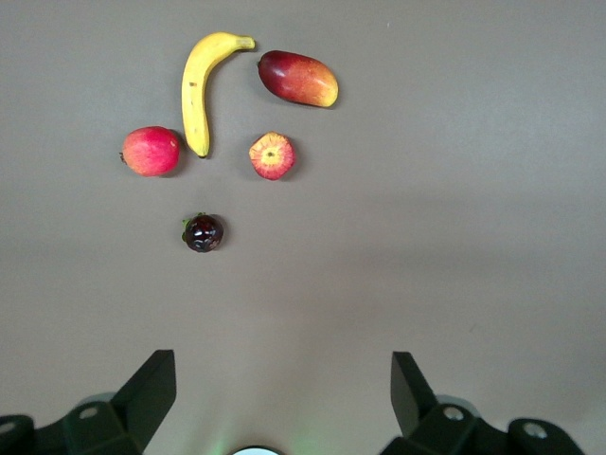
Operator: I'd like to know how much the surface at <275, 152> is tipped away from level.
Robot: 6 deg.
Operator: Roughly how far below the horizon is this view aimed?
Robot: 78 deg.
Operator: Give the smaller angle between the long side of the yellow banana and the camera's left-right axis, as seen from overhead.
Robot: 64 deg.
